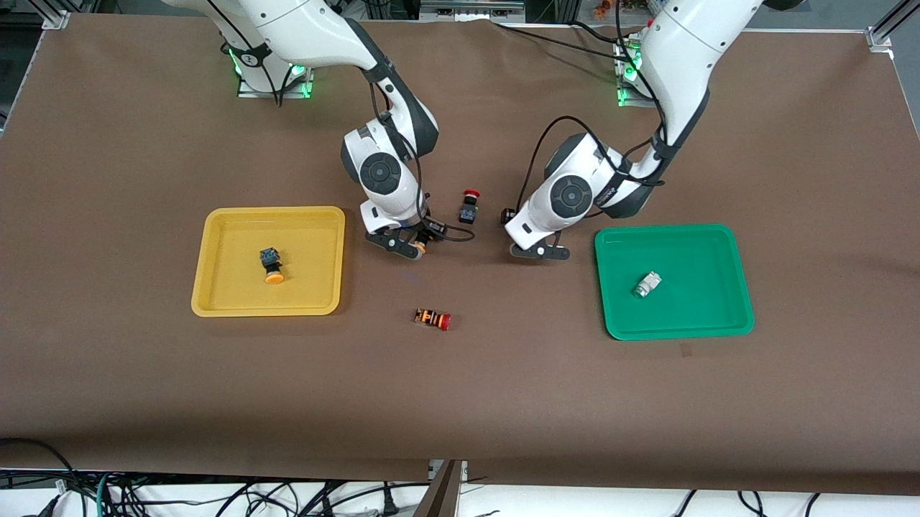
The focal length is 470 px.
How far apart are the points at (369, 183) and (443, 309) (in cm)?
39.6
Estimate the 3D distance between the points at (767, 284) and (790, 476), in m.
0.41
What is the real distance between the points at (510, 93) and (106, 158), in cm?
105.4
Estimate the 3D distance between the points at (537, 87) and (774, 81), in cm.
64.3
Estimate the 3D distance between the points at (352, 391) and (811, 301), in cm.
105.9
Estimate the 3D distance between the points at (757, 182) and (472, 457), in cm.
95.2
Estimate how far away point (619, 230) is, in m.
1.11
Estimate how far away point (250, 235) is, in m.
1.12
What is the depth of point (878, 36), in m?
1.33
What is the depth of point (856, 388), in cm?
101.2
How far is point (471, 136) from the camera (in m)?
1.21
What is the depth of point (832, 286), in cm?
108.8
